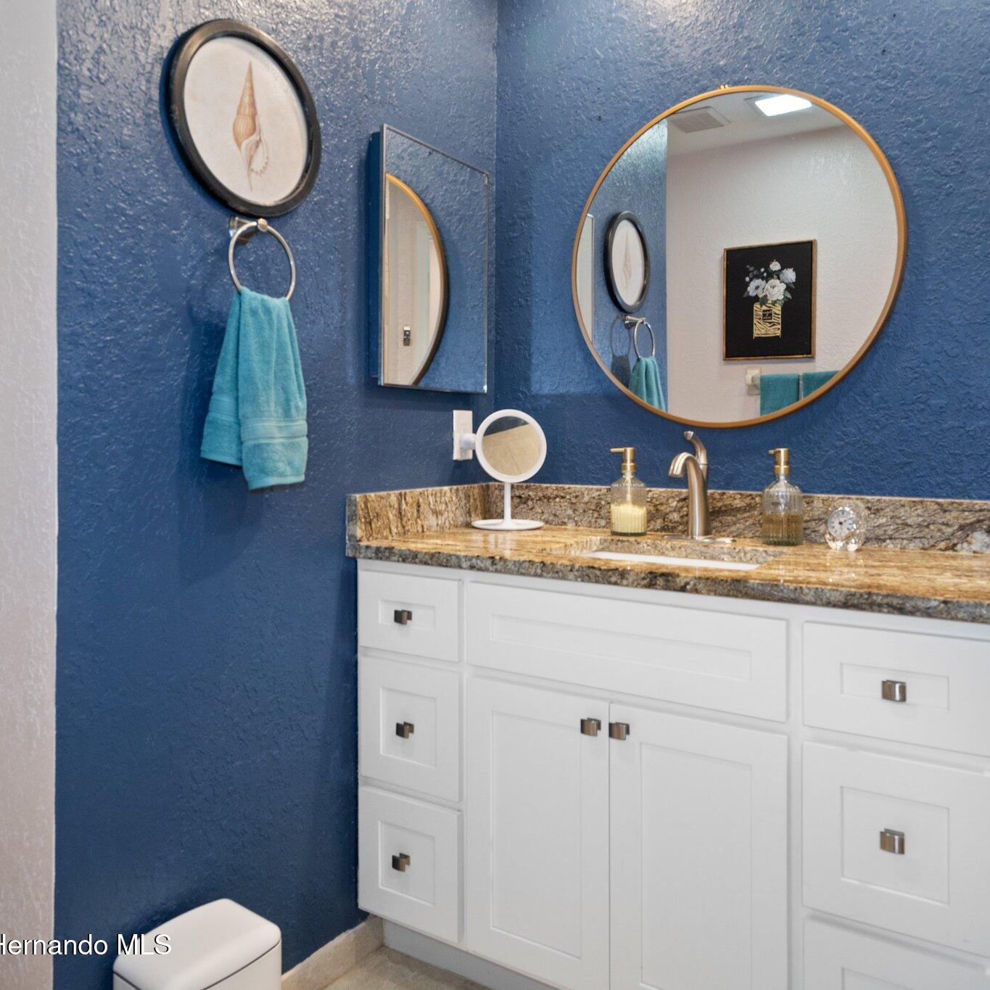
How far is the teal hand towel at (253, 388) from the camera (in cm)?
147.9
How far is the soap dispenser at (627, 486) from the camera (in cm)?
193.2
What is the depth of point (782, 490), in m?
1.690
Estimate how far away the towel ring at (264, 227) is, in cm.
149.3
